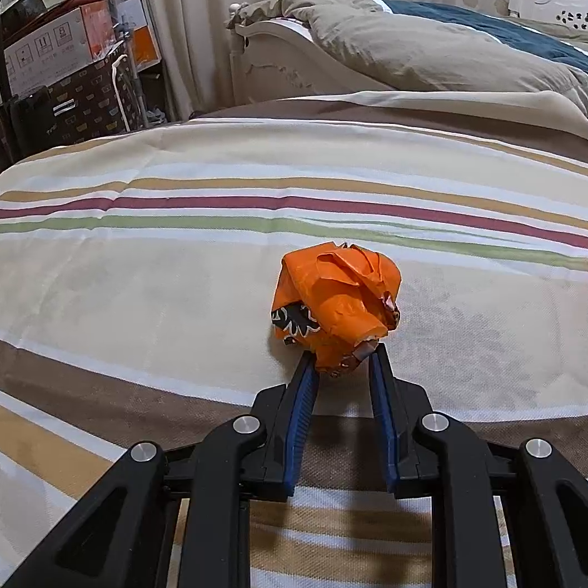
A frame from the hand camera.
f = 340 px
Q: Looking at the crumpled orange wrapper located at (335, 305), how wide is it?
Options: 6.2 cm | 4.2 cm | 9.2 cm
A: 4.2 cm
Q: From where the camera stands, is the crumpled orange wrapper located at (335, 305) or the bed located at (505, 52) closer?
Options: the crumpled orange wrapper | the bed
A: the crumpled orange wrapper
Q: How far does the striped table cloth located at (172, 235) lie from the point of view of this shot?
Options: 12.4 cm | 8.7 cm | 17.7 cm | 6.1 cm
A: 17.7 cm
